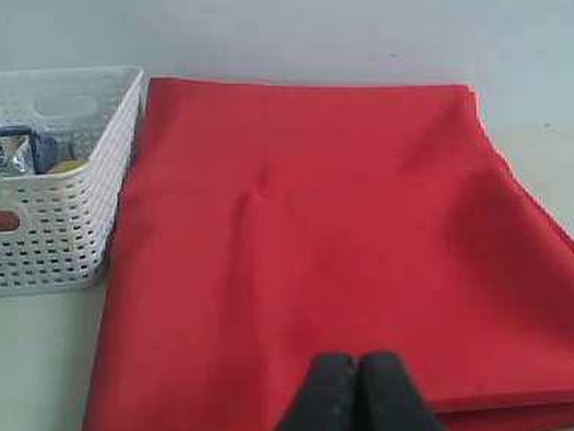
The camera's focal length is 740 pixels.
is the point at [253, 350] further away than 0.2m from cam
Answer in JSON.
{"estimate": true}
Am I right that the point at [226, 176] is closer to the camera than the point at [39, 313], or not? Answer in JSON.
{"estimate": false}
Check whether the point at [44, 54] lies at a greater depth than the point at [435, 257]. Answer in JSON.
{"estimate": true}
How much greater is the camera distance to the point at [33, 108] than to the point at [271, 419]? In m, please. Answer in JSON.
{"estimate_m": 0.287}
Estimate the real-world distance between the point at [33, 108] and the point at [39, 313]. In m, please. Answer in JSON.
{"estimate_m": 0.229}
